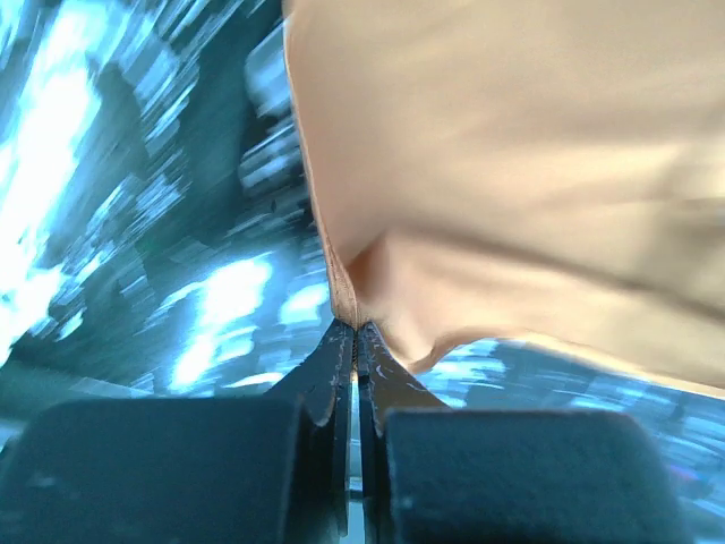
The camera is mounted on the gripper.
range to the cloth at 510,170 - 167 millimetres
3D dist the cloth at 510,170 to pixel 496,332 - 82 millimetres
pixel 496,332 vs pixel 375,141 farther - pixel 496,332
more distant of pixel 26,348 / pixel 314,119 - pixel 26,348
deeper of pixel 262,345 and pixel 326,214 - pixel 262,345
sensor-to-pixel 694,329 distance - 230 millimetres
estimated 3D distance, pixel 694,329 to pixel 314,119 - 223 millimetres
